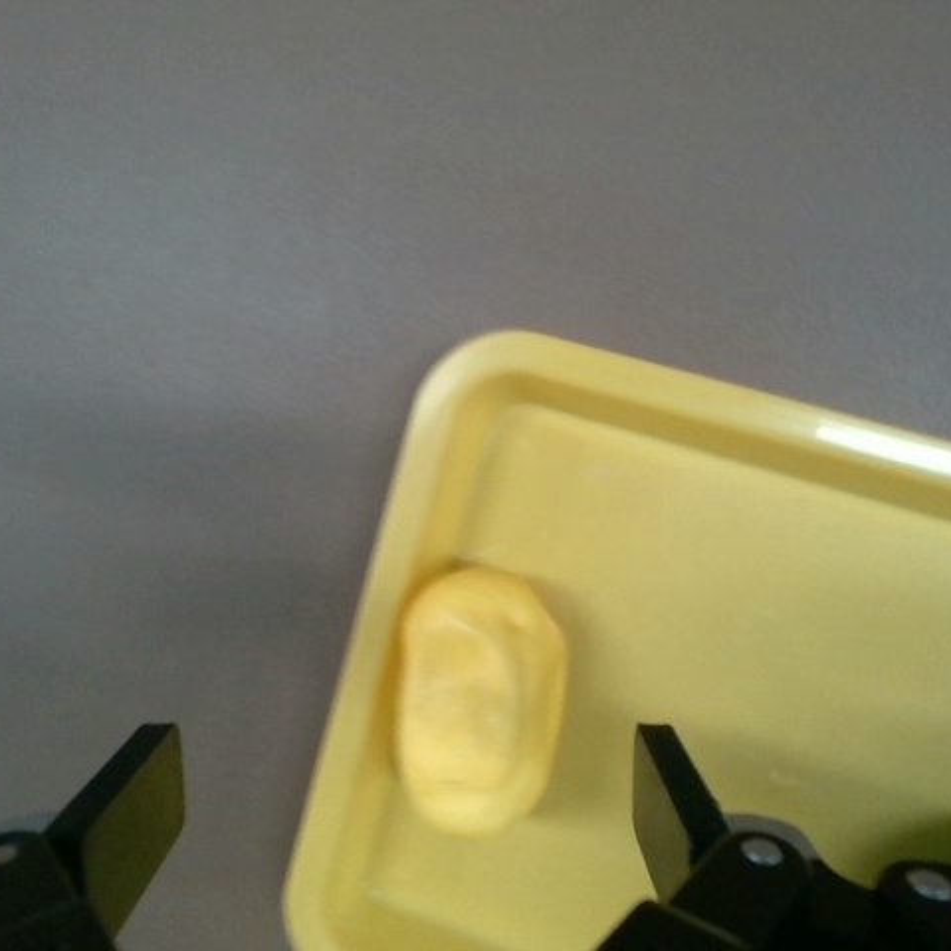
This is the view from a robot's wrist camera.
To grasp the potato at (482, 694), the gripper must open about 6.3 centimeters.
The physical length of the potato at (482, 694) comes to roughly 9.8 centimeters.
